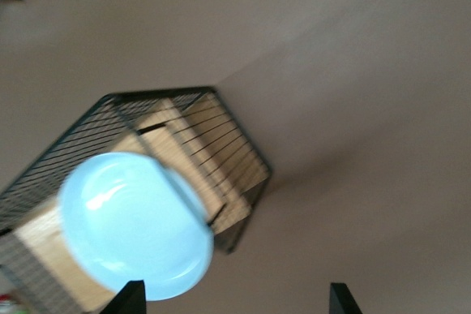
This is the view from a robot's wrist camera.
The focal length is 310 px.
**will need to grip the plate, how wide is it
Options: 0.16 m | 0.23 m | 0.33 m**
0.16 m

